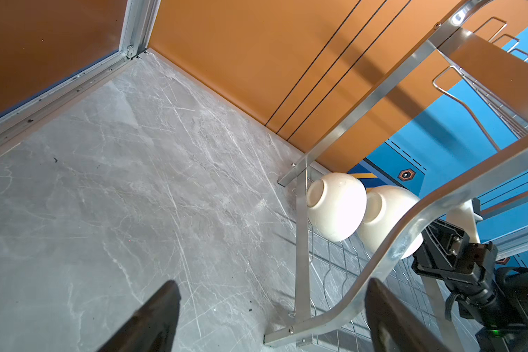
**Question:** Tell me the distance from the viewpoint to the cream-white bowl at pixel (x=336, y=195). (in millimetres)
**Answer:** Somewhere near 375 mm.

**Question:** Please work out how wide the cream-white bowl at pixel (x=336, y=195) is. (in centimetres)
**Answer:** The cream-white bowl at pixel (x=336, y=195): about 9.1 cm.

